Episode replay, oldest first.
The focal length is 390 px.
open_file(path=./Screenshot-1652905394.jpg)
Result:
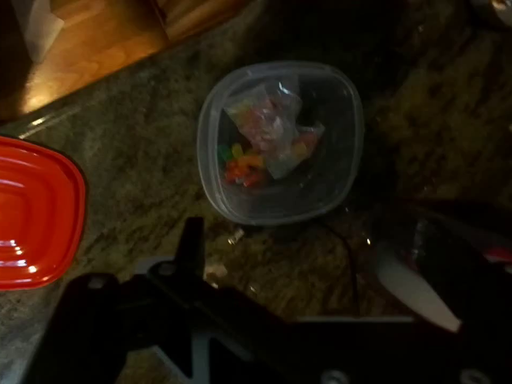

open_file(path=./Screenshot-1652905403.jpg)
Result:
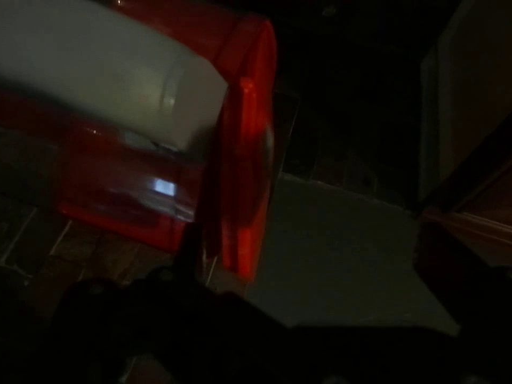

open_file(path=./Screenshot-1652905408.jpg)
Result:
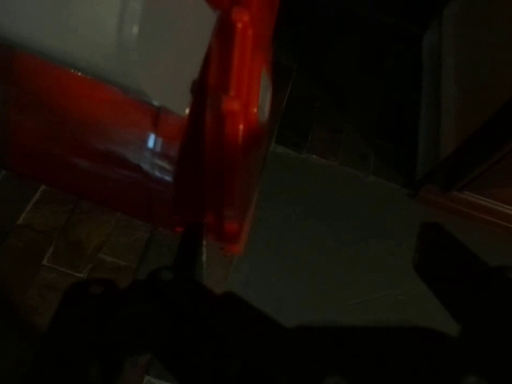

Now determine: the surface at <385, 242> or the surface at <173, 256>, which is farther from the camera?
The surface at <385, 242>.
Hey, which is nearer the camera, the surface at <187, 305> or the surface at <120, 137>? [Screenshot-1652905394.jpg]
The surface at <187, 305>.
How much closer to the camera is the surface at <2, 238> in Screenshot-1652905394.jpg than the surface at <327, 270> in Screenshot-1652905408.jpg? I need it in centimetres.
10.2 cm.
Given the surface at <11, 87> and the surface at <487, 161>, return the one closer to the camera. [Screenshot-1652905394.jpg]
The surface at <11, 87>.
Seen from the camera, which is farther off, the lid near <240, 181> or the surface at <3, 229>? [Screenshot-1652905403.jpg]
The surface at <3, 229>.
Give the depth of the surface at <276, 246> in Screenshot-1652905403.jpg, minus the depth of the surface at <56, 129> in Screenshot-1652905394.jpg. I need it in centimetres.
15.3 cm.
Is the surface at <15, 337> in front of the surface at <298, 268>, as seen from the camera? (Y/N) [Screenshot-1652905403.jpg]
Y.
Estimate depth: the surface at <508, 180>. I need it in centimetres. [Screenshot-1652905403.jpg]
About 46.1 cm.
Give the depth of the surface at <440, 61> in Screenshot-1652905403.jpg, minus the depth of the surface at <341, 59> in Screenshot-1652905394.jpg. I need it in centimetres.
24.9 cm.
